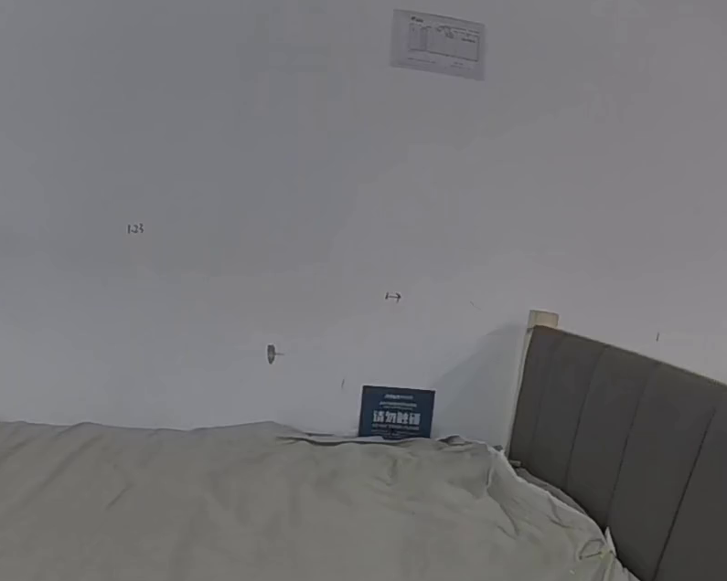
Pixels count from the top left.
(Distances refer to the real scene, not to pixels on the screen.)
Measure how far the point at x=683, y=301 and the point at x=447, y=301 are from each other. Reply in plain English.
Answer:
A straight line from the point at x=683, y=301 to the point at x=447, y=301 would be 0.70 metres long.
Looking at this photo, what's the depth of the point at x=683, y=301? Reply in plain English.
Answer:
Judging by eye, the point at x=683, y=301 is 1.31 metres from the camera.
closer one? the point at x=261, y=485 / the point at x=218, y=207
Reply in plain English.
Answer:
Comparing the point at x=261, y=485 and the point at x=218, y=207, the smaller distance from the camera belongs to the point at x=261, y=485.
Find the depth of the point at x=390, y=287. Reply in plain English.
Answer:
Seen from the camera, the point at x=390, y=287 lies at a depth of 1.23 metres.
